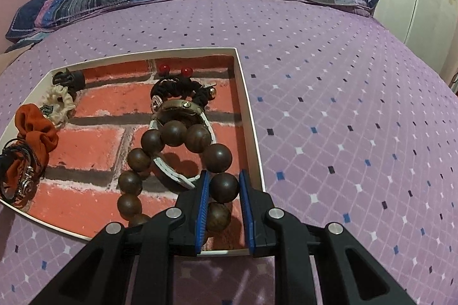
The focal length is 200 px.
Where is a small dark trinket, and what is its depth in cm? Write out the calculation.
Position in the image: (224, 186)
Edges: (224, 172), (224, 203)
Span in the image = 203 − 172 = 31 px
Real span ≈ 1.9 cm
Depth = focal length × real span ÷ span in the image = 200 × 1.9 ÷ 31 = 12.3 cm
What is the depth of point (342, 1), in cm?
72.6
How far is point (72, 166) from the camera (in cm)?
15.8
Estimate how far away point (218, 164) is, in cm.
12.0
